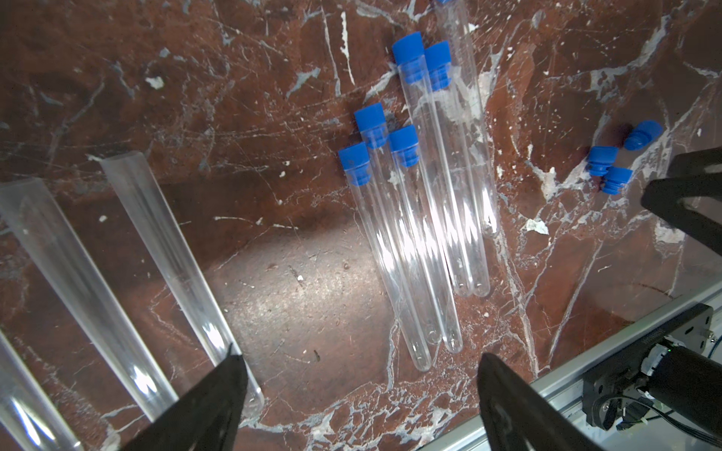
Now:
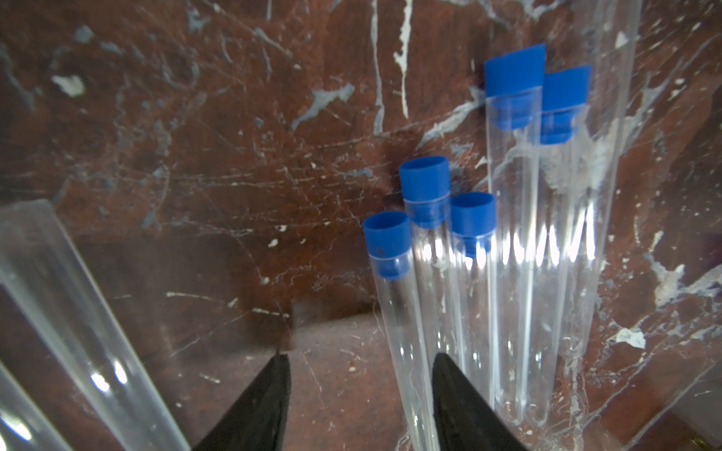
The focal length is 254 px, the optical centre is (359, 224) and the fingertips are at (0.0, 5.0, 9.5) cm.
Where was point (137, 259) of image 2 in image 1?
[195, 193]
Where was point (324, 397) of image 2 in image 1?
[330, 294]
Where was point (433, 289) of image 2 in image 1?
[390, 198]
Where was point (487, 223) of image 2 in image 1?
[412, 138]
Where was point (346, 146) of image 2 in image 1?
[320, 105]
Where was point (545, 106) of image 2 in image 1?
[429, 67]
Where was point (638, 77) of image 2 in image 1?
[484, 48]
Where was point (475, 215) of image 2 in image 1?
[403, 134]
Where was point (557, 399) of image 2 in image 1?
[499, 283]
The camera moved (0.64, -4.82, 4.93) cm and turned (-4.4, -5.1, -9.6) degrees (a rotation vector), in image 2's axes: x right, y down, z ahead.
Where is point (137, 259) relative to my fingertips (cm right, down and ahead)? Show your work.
Match in image 1: (195, 193)
Lens distortion: small
Without the rotation = (195, 193) rotated by (4.4, 5.1, 9.6) degrees = (232, 151)
Parallax in y = 151 - 259 = -108 px
Pixels from centre = 151 - 224 = -73 px
Depth = (focal length * move down - pixels from centre * move ahead) / parallax = (254 * (-4.82) - (-73) * 4.93) / (-108) = (-1224.28 - (-359.89)) / (-108) = -864.39 / (-108) = 8.0 cm
Right of the camera = (x - centre x) * depth / focal length = (137 - 359) * 8.0 / 254 = -7.0 cm
Down from the camera = (y - centre y) * depth / focal length = (259 - 224) * 8.0 / 254 = 1.1 cm
Offset = (right, down, depth) - fingertips = (-7.0, 1.1, 8.0) - (0.0, 5.0, 9.5) = (-7.0, -3.9, -1.5) cm
Between the fingers? no
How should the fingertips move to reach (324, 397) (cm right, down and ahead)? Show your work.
Match in image 1: (330, 294)
Lens distortion: small
Without the rotation = (330, 294) rotated by (4.4, 5.1, 9.6) degrees = (344, 269)
Parallax in y = 269 - 397 = -128 px
Pixels from centre = 269 - 224 = 45 px
Depth = (focal length * move down - pixels from centre * move ahead) / parallax = (254 * (-4.82) - 45 * 4.93) / (-128) = (-1224.28 - 221.85) / (-128) = -1446.13 / (-128) = 11.3 cm
Right of the camera ≈ -1.6 cm
Down from the camera ≈ 7.3 cm
Offset = (right, down, depth) - fingertips = (-1.6, 7.3, 11.3) - (0.0, 5.0, 9.5) = (-1.6, 2.3, 1.8) cm
Between the fingers? no
